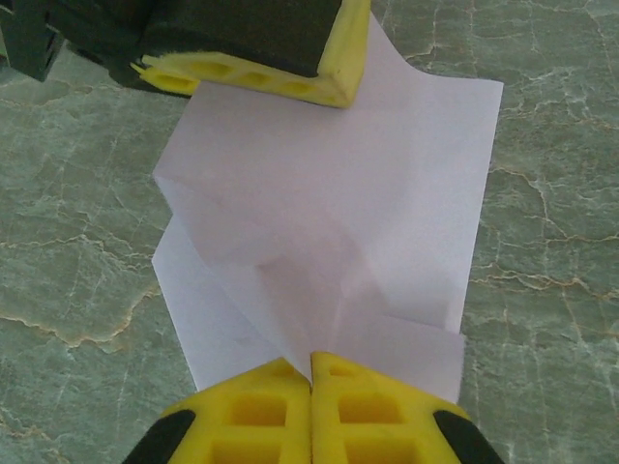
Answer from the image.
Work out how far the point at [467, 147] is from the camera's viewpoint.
That's 0.129 metres.
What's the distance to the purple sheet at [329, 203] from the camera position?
The camera is 0.128 metres from the purple sheet at [329, 203].
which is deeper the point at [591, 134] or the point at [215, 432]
The point at [591, 134] is more distant.
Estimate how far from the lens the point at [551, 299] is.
About 0.111 metres.
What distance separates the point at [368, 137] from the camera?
Maybe 0.132 metres.
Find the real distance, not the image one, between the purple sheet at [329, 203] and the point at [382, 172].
Close to 0.021 metres.
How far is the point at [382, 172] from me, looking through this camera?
Somewhere near 0.128 metres.
